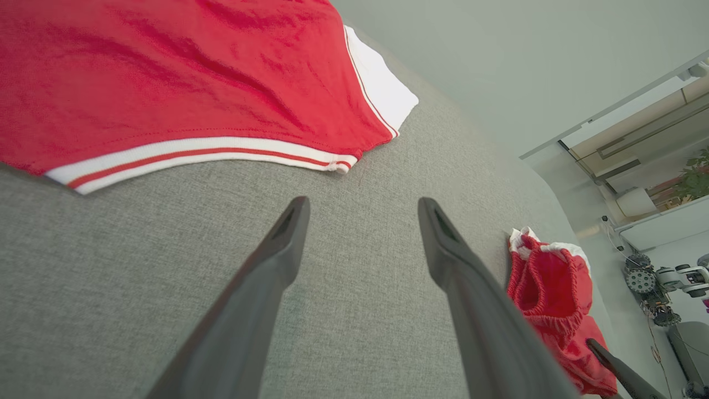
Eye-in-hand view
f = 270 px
- What's the camera's distance to pixel 649,224 in millimetres? Answer in JSON.
- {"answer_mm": 2410}
- So how far away from us is pixel 656,292 in this picture in millimetres? Answer in JSON.
- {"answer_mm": 2020}
- Compute the norm of the vector from pixel 495,211 to pixel 656,292. Give it in millimetres. Answer in JSON.
- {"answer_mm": 2898}
